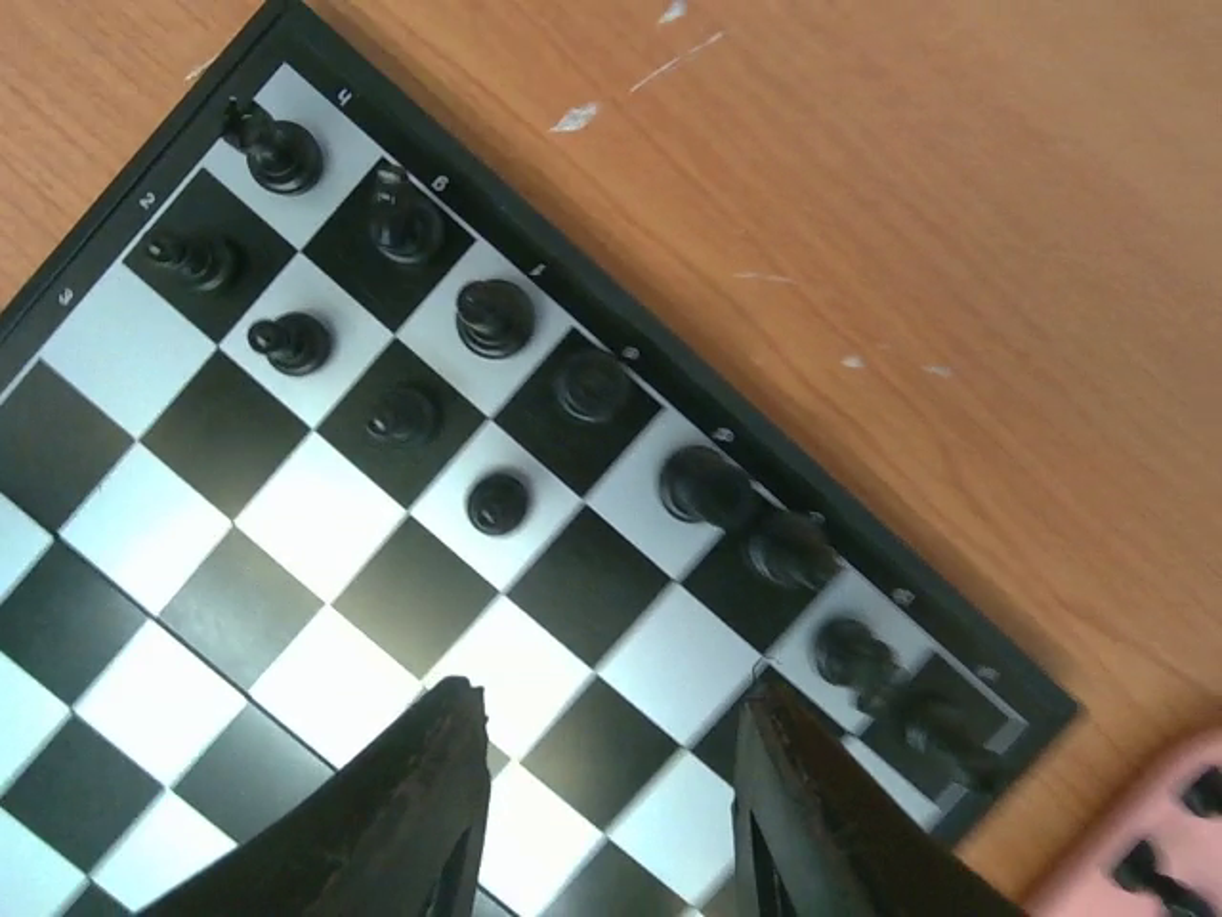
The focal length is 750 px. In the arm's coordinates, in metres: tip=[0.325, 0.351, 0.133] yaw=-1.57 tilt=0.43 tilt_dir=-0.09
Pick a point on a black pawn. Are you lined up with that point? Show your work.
Black pawn: at (294, 342)
Where the gripper would land: (607, 580)
Error right in the image ≈ -0.074 m
Error up in the image ≈ 0.058 m
Image right, in the arm's axes = (cos(yaw), sin(yaw)) = (cos(-1.57), sin(-1.57)) = (0.001, -1.000)
Image up, in the arm's axes = (-sin(yaw), cos(yaw)) = (1.000, 0.001)
Move = error right × image right + error up × image up = -0.074 × (0.001, -1.000) + 0.058 × (1.000, 0.001) = (0.058, 0.074) m
Target = tip + move = (0.325, 0.351) + (0.058, 0.074) = (0.383, 0.425) m
Length of the move = √(0.058² + 0.074²) = 0.094 m
Lined up (within 0.02 m)? 0.094 ≥ 0.02, so no
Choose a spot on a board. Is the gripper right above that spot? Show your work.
Board: at (239, 577)
Where the gripper would land: (607, 580)
Error right in the image ≈ -0.094 m
Error up in the image ≈ 0.001 m
Image right, in the arm's axes = (cos(yaw), sin(yaw)) = (cos(-1.57), sin(-1.57)) = (0.001, -1.000)
Image up, in the arm's axes = (-sin(yaw), cos(yaw)) = (1.000, 0.001)
Move = error right × image right + error up × image up = -0.094 × (0.001, -1.000) + 0.001 × (1.000, 0.001) = (0.001, 0.094) m
Target = tip + move = (0.325, 0.351) + (0.001, 0.094) = (0.326, 0.445) m
Length of the move = √(0.001² + 0.094²) = 0.094 m
Lined up (within 0.02 m)? 0.094 ≥ 0.02, so no
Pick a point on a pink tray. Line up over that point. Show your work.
Pink tray: at (1079, 889)
Where the gripper would land: (607, 580)
Error right in the image ≈ 0.138 m
Error up in the image ≈ -0.093 m
Image right, in the arm's axes = (cos(yaw), sin(yaw)) = (cos(-1.57), sin(-1.57)) = (0.001, -1.000)
Image up, in the arm's axes = (-sin(yaw), cos(yaw)) = (1.000, 0.001)
Move = error right × image right + error up × image up = 0.138 × (0.001, -1.000) + (-0.093) × (1.000, 0.001) = (-0.093, -0.138) m
Target = tip + move = (0.325, 0.351) + (-0.093, -0.138) = (0.232, 0.213) m
Length of the move = √((-0.093)² + (-0.138)²) = 0.166 m
Lined up before the move (within 0.02 m)? 0.166 ≥ 0.02, so no
